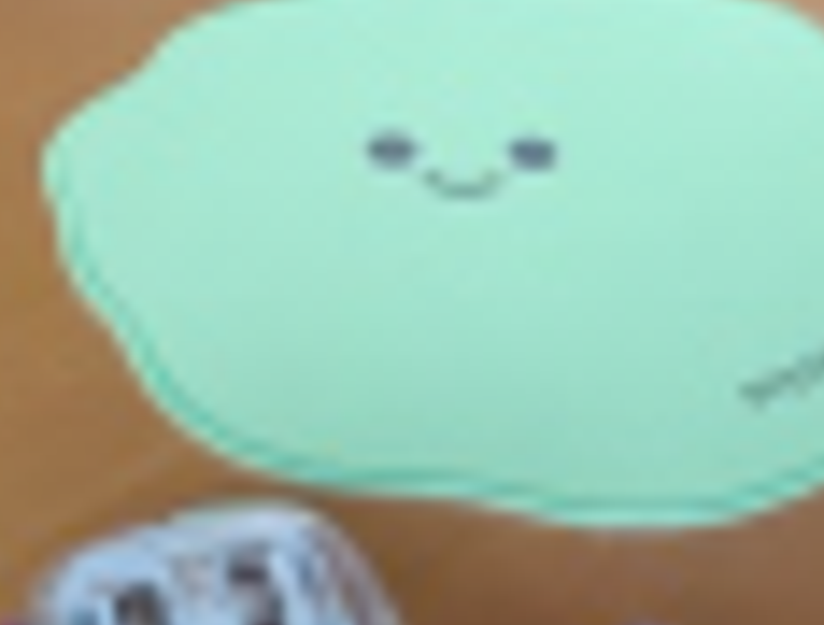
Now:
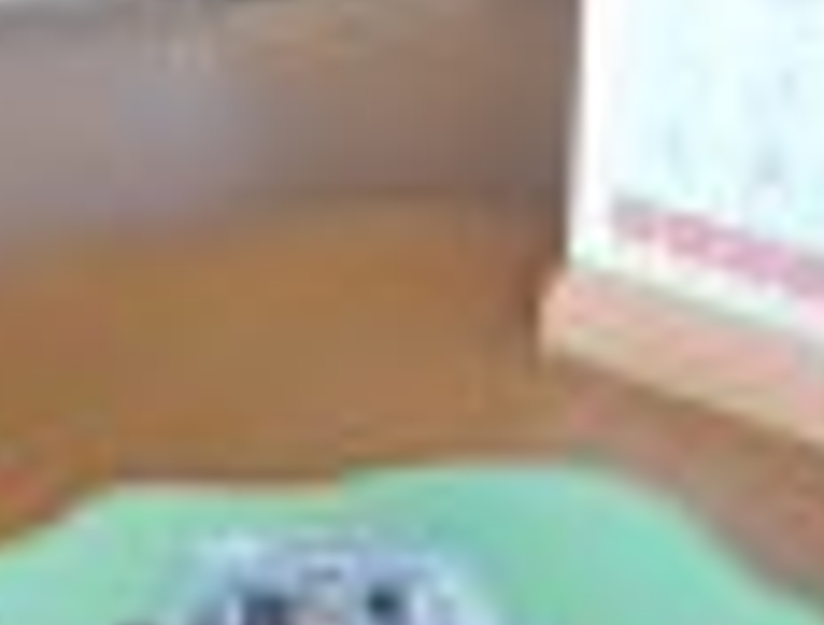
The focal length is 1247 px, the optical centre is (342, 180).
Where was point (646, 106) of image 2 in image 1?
out of view
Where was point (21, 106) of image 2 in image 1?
out of view
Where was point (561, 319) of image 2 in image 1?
out of view
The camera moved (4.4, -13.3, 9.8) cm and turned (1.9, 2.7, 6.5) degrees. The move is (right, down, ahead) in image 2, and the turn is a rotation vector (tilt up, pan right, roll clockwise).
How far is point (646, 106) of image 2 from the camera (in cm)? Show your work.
Match in image 1: out of view, so can't triangulate
Depth ≈ 30.5 cm
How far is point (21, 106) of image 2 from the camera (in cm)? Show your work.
Match in image 1: out of view, so can't triangulate
Depth ≈ 64.6 cm
